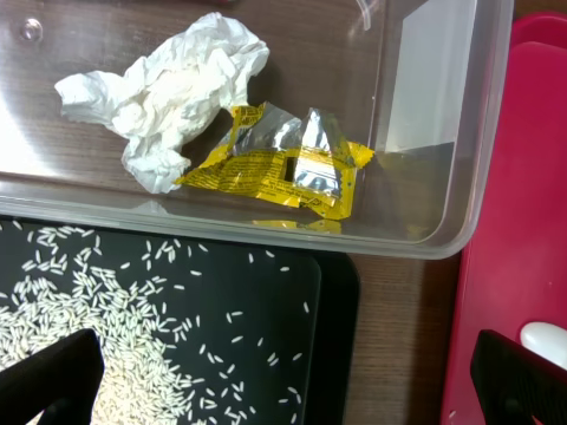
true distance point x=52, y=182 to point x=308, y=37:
17.2 centimeters
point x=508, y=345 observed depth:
8.1 centimeters
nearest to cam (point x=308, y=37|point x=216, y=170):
point x=216, y=170
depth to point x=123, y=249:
21.8 centimeters
